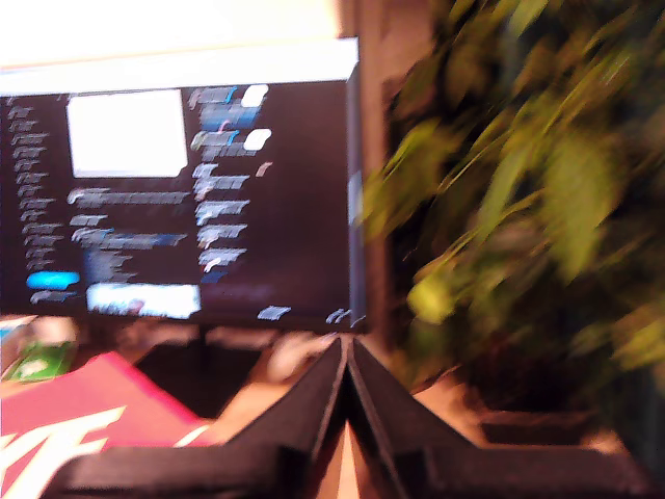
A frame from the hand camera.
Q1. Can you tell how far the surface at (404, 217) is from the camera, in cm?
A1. The surface at (404, 217) sits about 61.0 cm away.

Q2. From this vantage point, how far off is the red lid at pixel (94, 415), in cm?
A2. 42.2 cm.

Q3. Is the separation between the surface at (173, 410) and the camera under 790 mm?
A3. yes

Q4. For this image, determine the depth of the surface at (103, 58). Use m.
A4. 0.554 m.

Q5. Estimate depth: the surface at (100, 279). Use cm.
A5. Roughly 61.1 cm from the viewpoint.

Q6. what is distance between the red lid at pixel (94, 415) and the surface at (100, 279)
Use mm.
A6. Close to 236 mm.

